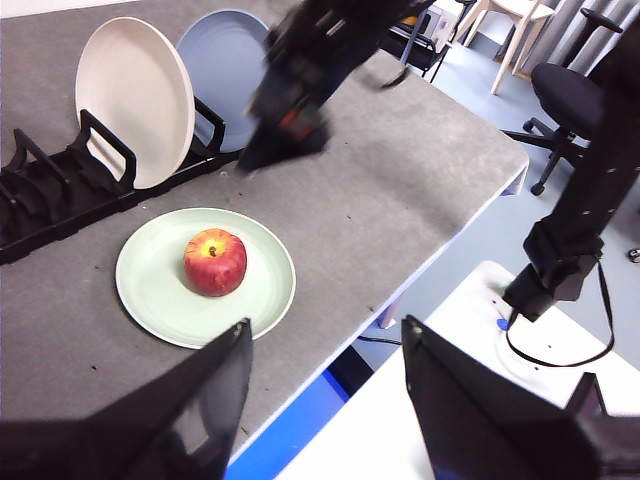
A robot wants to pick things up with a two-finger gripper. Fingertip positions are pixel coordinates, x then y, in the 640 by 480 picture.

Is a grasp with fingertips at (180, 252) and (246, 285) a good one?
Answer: Yes

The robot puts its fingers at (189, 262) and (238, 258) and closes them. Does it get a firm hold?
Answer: No

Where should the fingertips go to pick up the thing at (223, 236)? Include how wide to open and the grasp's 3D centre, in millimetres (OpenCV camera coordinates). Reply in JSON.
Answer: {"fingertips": [[175, 260], [253, 271]], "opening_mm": 90, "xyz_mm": [-134, 31, 541]}

